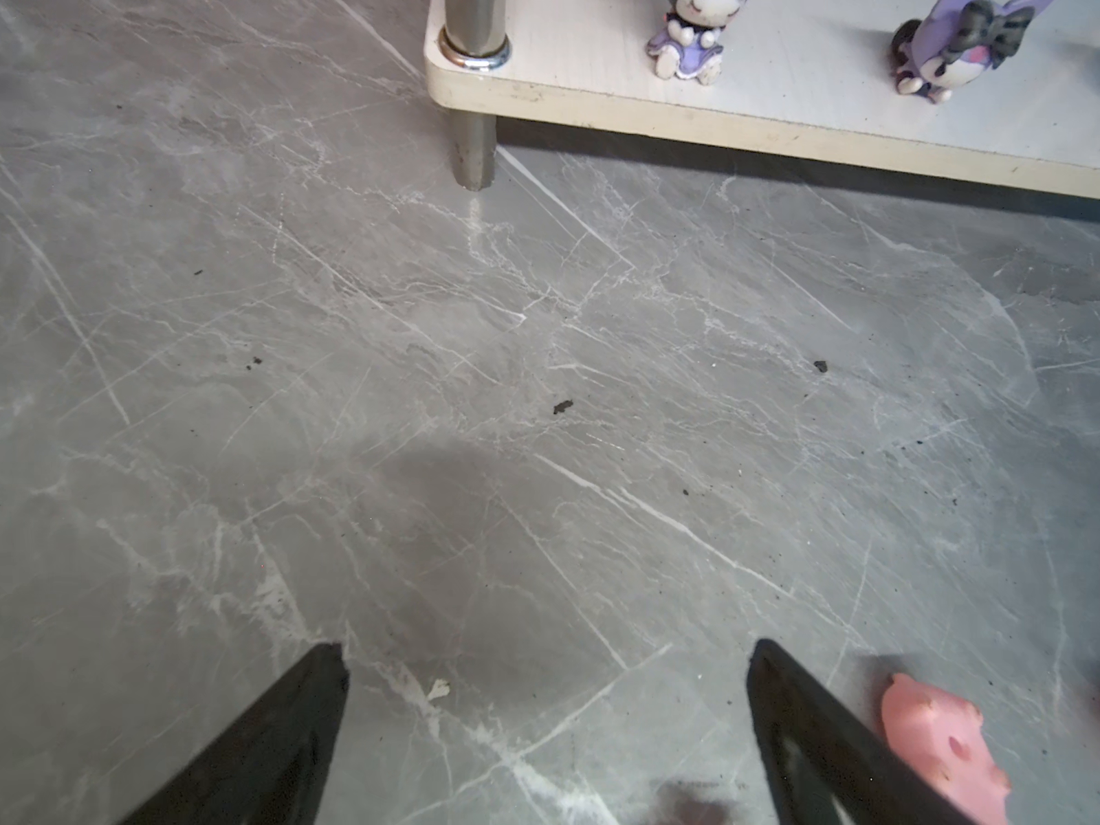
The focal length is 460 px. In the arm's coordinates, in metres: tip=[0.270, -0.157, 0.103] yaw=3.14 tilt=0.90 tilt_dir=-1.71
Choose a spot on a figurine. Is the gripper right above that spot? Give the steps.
Figurine: at (944, 49)
Going straight down, the gripper lands at: (501, 650)
Offset right in the picture ≈ 0.183 m
Offset up in the picture ≈ 0.227 m
Picture right, in the arm's axes = (cos(yaw), sin(yaw)) = (cos(3.14), sin(3.14)) = (-1.000, 0.002)
Picture up, in the arm's axes = (-sin(yaw), cos(yaw)) = (-0.002, -1.000)
Move = offset right × picture right + offset up × picture up = 0.183 × (-1.000, 0.002) + 0.227 × (-0.002, -1.000) = (-0.183, -0.227) m
Goal = tip + move = (0.270, -0.157) + (-0.183, -0.227) = (0.087, -0.384) m
Distance to move = √((-0.183)² + (-0.227)²) = 0.292 m
Lined up (within 0.02 m)? 0.292 ≥ 0.02, so no
